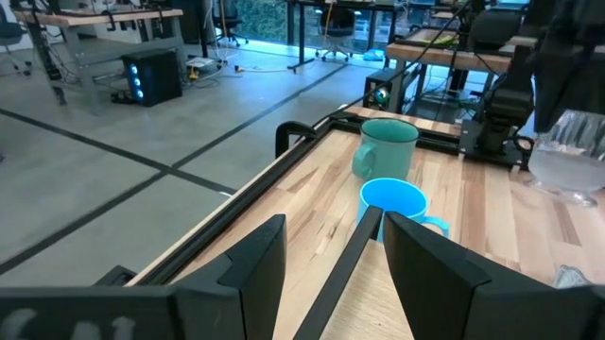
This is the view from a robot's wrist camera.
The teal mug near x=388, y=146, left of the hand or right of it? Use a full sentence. Measured against the claw, the teal mug near x=388, y=146 lies right.
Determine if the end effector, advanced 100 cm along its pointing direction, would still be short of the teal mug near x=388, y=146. No
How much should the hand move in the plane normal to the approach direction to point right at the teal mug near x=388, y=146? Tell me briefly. Shift 13.1 cm to the right and 8.3 cm down.
